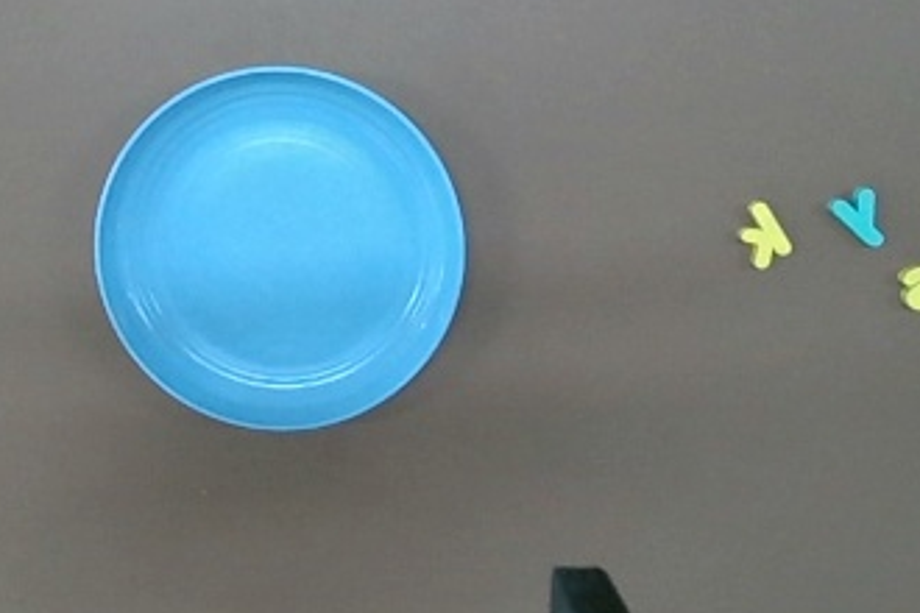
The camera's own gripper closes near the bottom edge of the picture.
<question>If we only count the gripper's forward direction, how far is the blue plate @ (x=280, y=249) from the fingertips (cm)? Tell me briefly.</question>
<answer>Around 43.2 cm to go.</answer>
